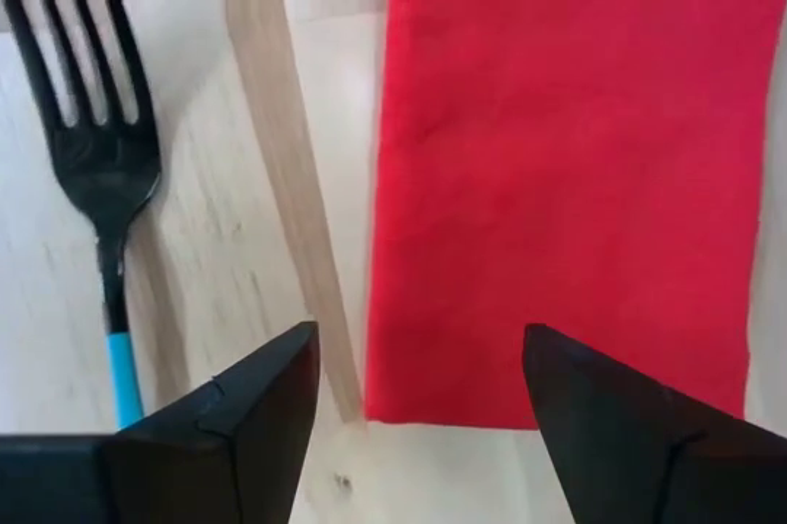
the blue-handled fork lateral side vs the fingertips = left
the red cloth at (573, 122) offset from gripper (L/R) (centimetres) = 4.2 right
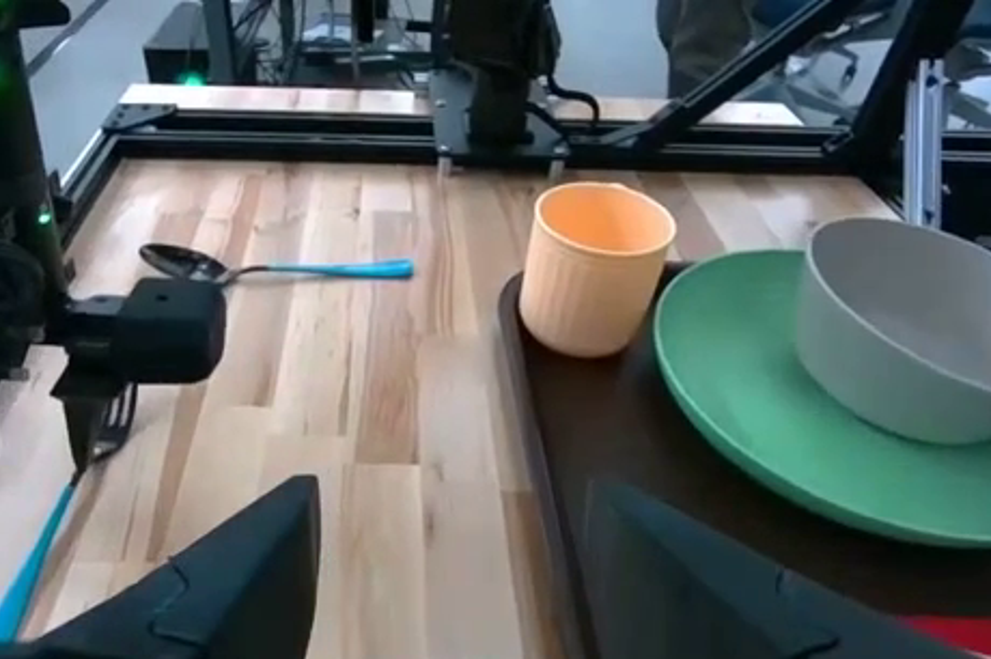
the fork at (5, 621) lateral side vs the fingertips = left
